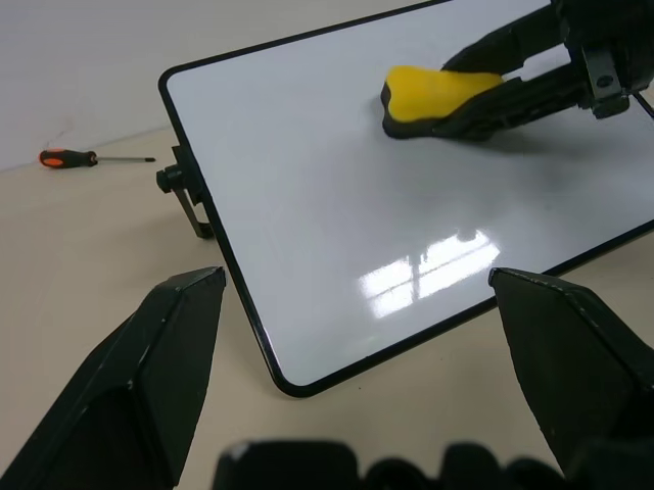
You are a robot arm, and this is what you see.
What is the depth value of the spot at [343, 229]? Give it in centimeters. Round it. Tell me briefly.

Around 21 cm.

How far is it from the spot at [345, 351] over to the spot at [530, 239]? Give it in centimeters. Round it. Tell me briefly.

I'd say 11 cm.

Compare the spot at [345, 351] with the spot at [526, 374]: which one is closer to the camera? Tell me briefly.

the spot at [526, 374]

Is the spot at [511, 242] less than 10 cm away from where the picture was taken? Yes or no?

no

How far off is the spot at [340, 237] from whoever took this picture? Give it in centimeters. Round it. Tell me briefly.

Roughly 21 cm.

